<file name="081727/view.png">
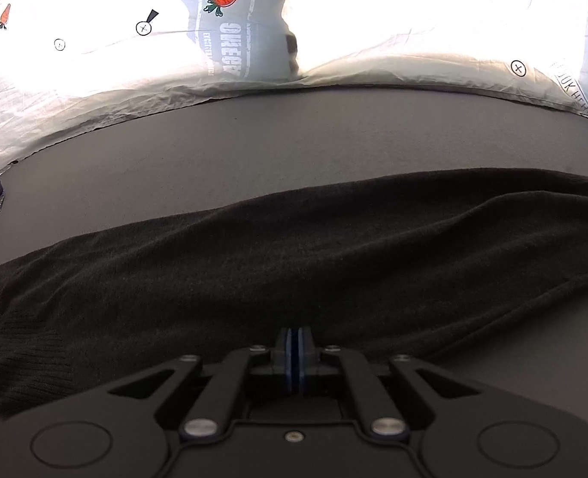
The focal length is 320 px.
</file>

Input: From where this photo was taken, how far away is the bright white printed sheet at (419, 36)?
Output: Roughly 35.1 cm.
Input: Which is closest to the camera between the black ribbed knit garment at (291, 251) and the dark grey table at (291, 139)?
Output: The black ribbed knit garment.
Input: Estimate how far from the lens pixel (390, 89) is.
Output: Roughly 39.5 cm.
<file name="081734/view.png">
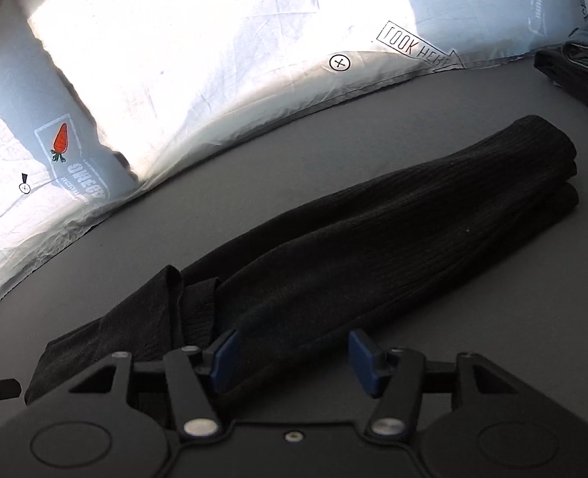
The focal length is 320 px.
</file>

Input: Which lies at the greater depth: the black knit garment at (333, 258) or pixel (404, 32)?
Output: Pixel (404, 32).
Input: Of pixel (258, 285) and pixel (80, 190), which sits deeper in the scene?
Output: Pixel (80, 190).
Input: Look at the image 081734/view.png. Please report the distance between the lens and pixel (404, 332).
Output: Roughly 17.1 cm.
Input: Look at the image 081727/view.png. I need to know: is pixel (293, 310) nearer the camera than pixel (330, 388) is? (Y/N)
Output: N.
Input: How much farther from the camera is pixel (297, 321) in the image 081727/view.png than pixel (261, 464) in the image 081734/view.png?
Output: 11.7 cm.
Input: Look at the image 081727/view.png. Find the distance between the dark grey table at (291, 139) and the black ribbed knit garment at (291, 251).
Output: Roughly 16.9 cm.
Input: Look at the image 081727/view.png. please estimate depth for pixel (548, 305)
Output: Roughly 14.3 cm.
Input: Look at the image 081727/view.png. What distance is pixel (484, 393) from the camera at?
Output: Roughly 5.8 cm.
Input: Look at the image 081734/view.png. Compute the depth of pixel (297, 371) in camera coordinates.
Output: Roughly 17.8 cm.
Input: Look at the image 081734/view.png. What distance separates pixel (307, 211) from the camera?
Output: Roughly 23.4 cm.
